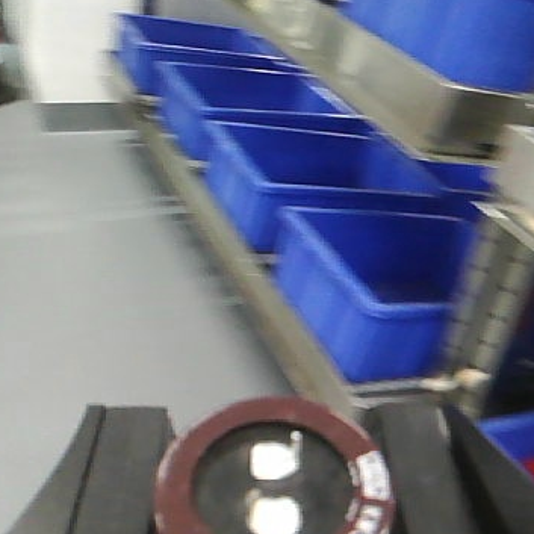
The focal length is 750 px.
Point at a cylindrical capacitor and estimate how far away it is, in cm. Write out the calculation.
Position in the image: (276, 507)
Edge pixels: (156, 521), (392, 521)
Apparent size = 392 - 156 = 236 px
True size: about 3.0 cm
Distance = focal length * true size / apparent size = 750 * 3.0 / 236 = 9.5 cm
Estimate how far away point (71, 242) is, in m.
2.104
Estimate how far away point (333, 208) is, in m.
1.534
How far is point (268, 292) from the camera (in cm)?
144.0
